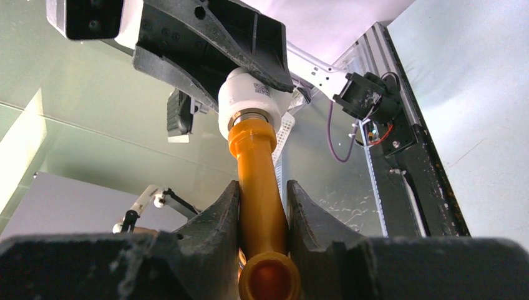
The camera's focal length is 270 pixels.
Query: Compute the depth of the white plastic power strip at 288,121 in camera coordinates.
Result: Around 94.8 centimetres.
